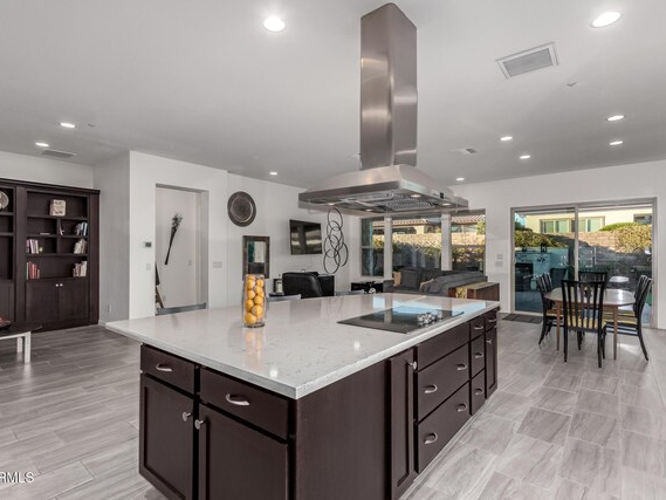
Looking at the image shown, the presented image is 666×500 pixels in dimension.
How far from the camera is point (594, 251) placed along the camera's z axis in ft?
22.0

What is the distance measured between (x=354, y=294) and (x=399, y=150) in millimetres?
1799

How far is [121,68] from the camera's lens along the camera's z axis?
2.99m

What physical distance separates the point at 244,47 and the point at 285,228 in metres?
5.63

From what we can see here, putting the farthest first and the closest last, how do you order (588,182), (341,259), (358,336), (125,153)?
1. (341,259)
2. (588,182)
3. (125,153)
4. (358,336)

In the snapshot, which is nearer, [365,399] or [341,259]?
[365,399]

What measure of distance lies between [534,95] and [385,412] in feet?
10.8

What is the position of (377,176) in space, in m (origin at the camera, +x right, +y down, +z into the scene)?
(0.25, -0.41, 2.06)

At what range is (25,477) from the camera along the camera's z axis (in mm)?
1995

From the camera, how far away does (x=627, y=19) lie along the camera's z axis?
2.36 meters

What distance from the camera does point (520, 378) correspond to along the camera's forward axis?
3.65 meters

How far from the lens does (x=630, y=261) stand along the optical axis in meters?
6.39

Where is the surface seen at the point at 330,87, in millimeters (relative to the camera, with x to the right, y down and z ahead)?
(-24, -1482, 3356)

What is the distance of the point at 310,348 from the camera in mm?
1562

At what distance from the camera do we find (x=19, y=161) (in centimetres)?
556

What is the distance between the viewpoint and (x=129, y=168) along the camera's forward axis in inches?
212

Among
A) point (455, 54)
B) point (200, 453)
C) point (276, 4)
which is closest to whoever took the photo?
point (200, 453)

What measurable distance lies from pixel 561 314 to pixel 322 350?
173 inches

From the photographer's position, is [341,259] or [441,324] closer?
[441,324]

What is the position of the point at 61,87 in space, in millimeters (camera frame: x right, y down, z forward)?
(-2470, -1478, 3294)

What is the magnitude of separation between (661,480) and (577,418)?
75cm

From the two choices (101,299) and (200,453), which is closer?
(200,453)

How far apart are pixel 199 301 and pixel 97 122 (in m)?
3.54
